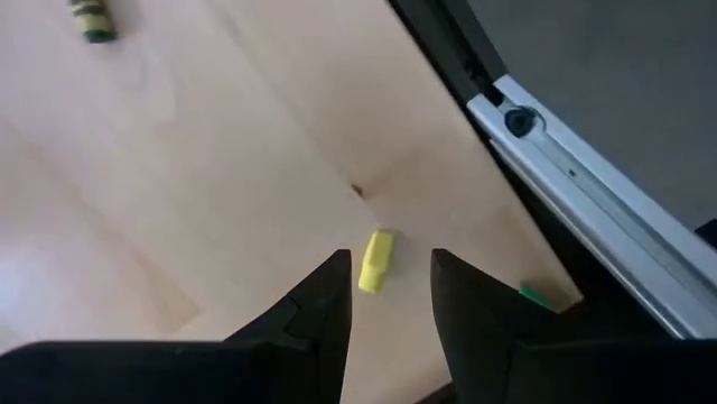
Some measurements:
Operator: Depth-wise, how much farther is the point at (56,253) than the point at (436,17)? Tell me briefly.
Robot: Around 2.3 cm, I think.
Operator: Order the point at (574,238) and the point at (365,52) by distance to the camera: which is closest? Tell me briefly.
Robot: Should be the point at (365,52).
Operator: How far away does the point at (487,116) sit from the point where this was shot? Tell me briefly.
Robot: About 13.7 cm from the camera.
